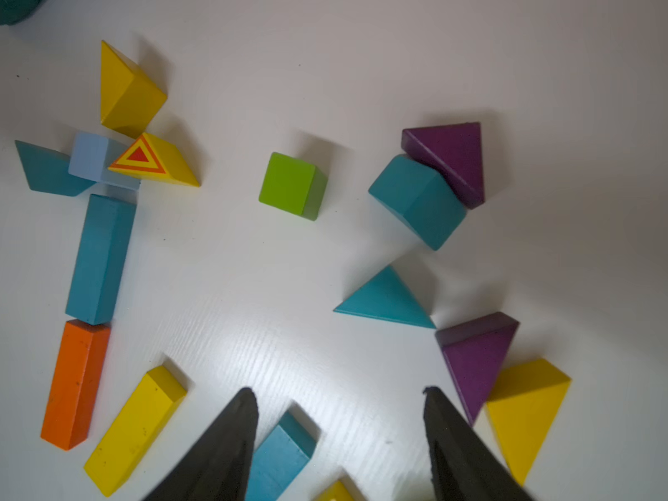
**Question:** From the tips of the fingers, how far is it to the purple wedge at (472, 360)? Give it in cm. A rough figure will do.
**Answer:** 9 centimetres

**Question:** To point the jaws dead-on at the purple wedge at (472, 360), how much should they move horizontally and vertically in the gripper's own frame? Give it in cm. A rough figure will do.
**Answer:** 7 centimetres right and 3 centimetres down

